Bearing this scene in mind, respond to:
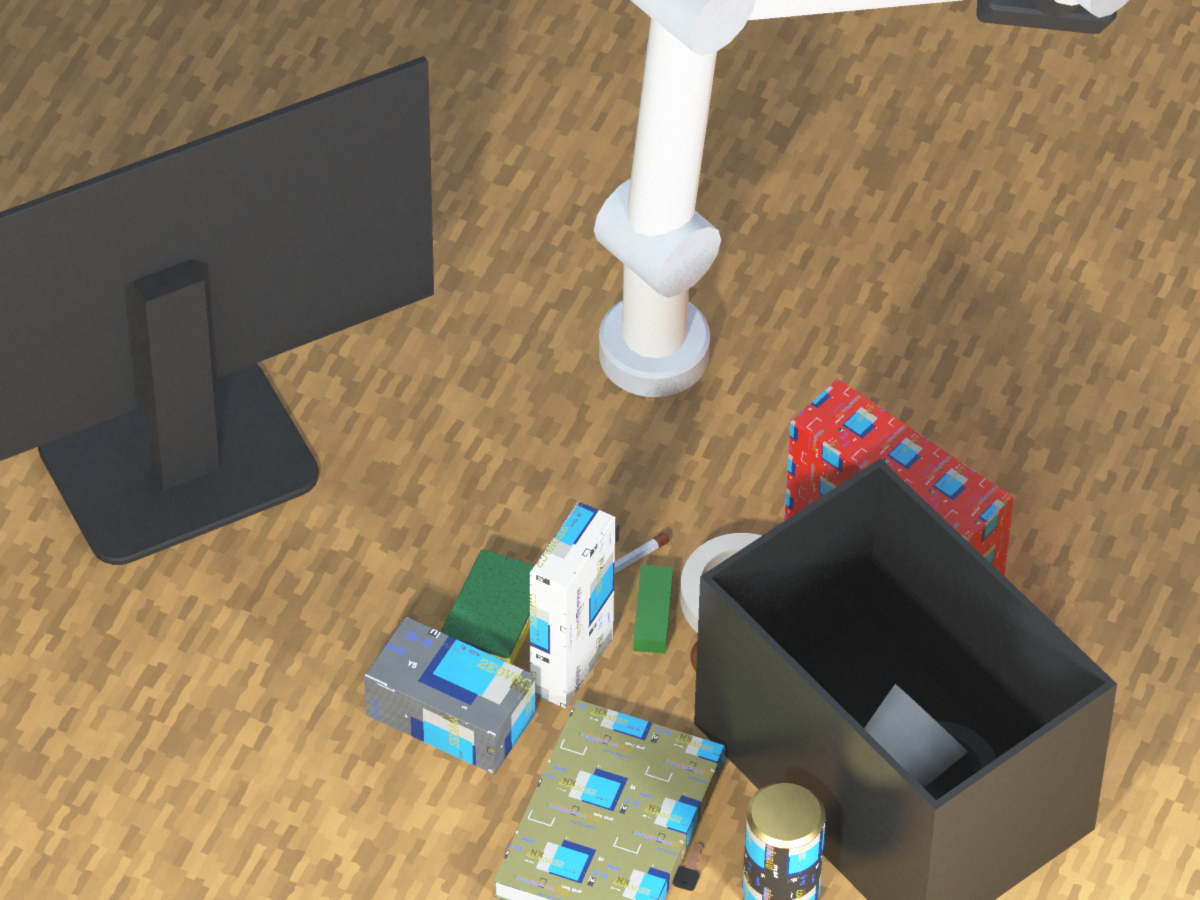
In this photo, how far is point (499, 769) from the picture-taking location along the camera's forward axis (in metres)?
4.531

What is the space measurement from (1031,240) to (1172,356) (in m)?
0.185

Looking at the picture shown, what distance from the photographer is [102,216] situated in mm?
4413

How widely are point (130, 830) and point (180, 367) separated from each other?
41.0cm

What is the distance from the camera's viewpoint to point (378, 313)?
4.697m

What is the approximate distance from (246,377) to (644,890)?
26.27 inches

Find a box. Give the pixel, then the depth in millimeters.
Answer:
[450, 695], 4503 millimeters

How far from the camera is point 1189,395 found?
4787mm

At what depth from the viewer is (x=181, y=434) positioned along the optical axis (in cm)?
464.7

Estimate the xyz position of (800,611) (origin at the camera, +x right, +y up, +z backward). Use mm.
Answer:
(174, -140, -4540)

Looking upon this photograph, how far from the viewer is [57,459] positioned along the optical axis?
471.8 cm

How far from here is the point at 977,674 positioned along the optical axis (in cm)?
451.3

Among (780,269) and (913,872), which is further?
(780,269)

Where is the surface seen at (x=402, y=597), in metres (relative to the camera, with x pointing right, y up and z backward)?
(-0.175, -0.131, -4.641)

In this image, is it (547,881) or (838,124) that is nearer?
(547,881)

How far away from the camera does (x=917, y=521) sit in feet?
14.611

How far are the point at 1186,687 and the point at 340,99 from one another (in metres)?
0.905

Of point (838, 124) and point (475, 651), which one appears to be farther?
point (838, 124)

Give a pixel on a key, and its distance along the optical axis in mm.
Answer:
(689, 871), 4465 mm
